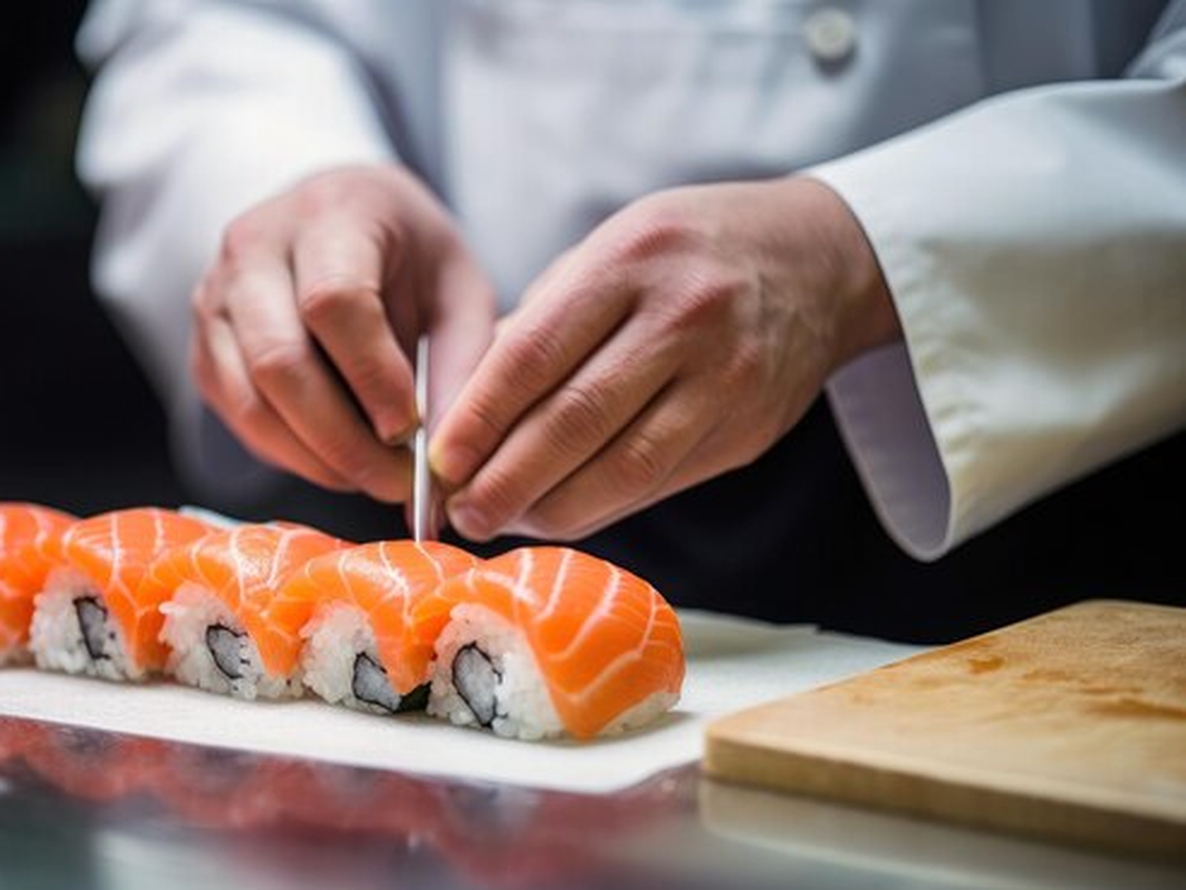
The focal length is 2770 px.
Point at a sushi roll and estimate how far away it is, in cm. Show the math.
Location: (552, 648)
Opposite edges: (422, 636), (682, 655)
Size in pixels = sqrt((682 - 422)^2 + (655 - 636)^2) = 261 px
Physical size: about 5.4 cm
Depth = focal length * physical size / size in pixels = 2770 * 5.4 / 261 = 57.3 cm
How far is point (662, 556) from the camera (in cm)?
77.8
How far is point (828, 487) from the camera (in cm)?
76.0
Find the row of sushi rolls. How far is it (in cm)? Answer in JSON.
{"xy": [251, 614], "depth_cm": 60.6}
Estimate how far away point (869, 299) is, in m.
0.663
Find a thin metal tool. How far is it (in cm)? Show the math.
Location: (422, 453)
Opposite edges: (419, 337), (422, 540)
Size in pixels = sqrt((422 - 419)^2 + (540 - 337)^2) = 203 px
Physical size: about 4.8 cm
Depth = focal length * physical size / size in pixels = 2770 * 4.8 / 203 = 65.5 cm
